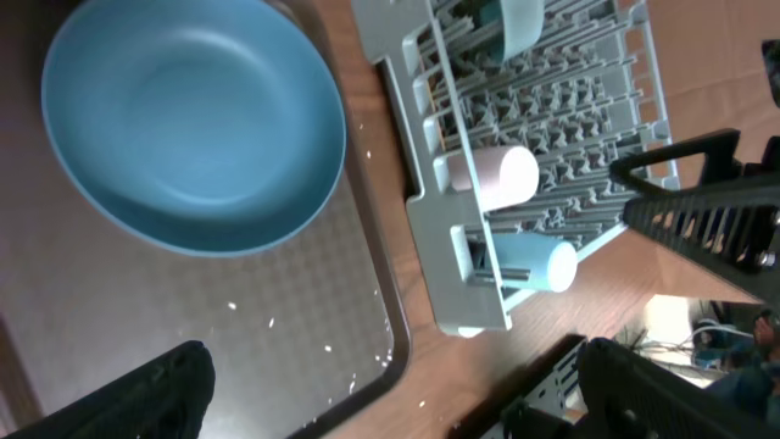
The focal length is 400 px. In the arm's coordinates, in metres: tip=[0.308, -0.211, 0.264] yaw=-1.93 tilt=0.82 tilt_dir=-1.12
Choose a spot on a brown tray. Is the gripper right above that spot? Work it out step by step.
Brown tray: pixel (106, 298)
Going straight down, the gripper lands at: (185, 289)
Gap right in the image ≈ -0.050 m
Gap up in the image ≈ -0.005 m
Image right, in the arm's axes = (cos(yaw), sin(yaw)) = (cos(-1.93), sin(-1.93)) = (-0.352, -0.936)
Image up, in the arm's axes = (-sin(yaw), cos(yaw)) = (0.936, -0.352)
Move = gap right · image right + gap up · image up = -0.050 · (-0.352, -0.936) + (-0.005) · (0.936, -0.352) = (0.013, 0.049) m
New position = tip + move = (0.308, -0.211) + (0.013, 0.049) = (0.321, -0.162) m
Length of the move = √(0.013² + 0.049²) = 0.051 m
Lined up (within 0.02 m)? 0.051 ≥ 0.02, so no
